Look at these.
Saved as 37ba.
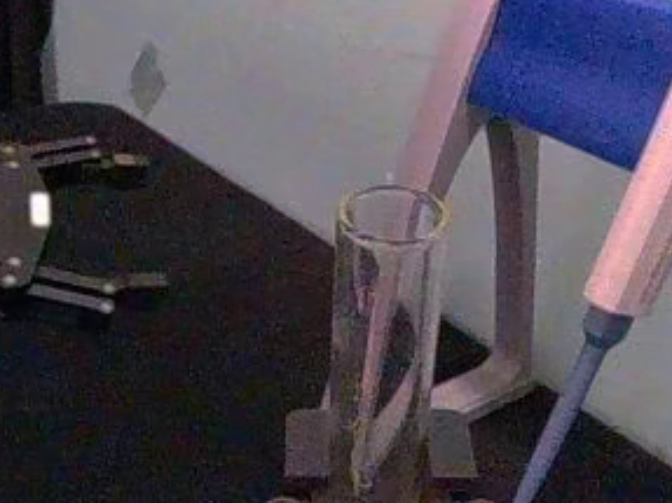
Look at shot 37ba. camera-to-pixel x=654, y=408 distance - 53.3 centimetres
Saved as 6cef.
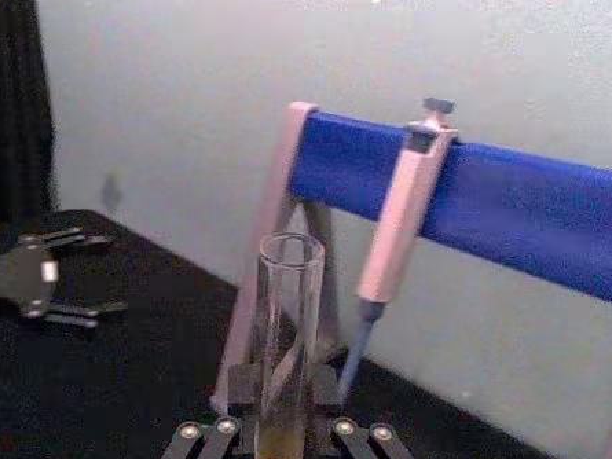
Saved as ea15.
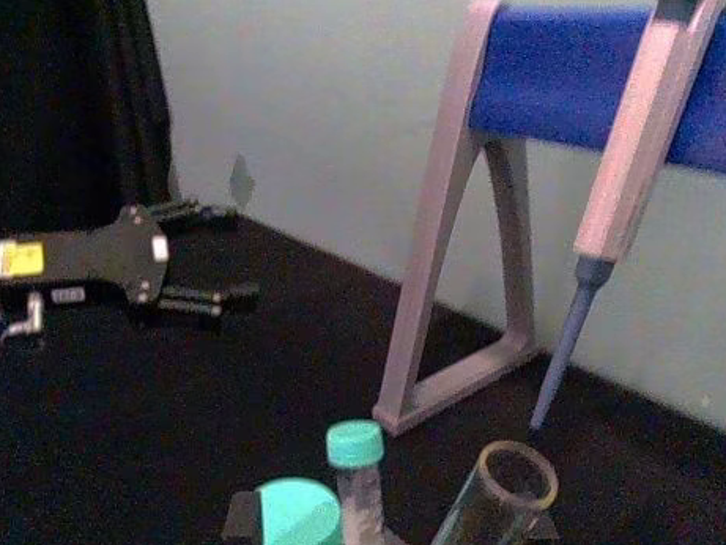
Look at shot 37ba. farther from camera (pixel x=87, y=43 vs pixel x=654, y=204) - Pixel x=87, y=43
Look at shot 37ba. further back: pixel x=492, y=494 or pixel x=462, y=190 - Pixel x=462, y=190
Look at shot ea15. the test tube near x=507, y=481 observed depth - 13.8 centimetres
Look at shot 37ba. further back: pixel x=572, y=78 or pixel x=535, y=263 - Pixel x=535, y=263
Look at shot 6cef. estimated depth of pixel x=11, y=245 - 76.5 centimetres
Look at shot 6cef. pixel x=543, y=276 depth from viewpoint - 32.5 centimetres
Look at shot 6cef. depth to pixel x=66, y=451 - 41.8 centimetres
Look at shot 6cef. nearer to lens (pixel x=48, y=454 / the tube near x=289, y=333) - The tube near x=289, y=333
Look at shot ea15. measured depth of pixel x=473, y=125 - 37.6 centimetres
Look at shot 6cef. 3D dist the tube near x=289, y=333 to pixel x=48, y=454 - 37.5 centimetres
